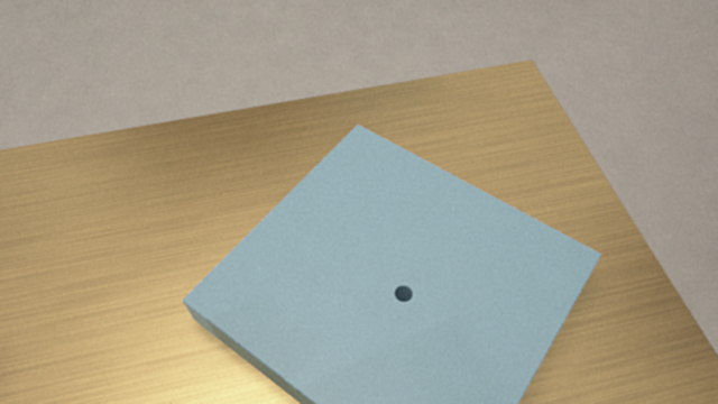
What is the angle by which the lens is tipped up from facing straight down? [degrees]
36°

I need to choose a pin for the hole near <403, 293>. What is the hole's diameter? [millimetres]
8 mm

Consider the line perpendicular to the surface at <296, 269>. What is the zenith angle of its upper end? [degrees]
0°

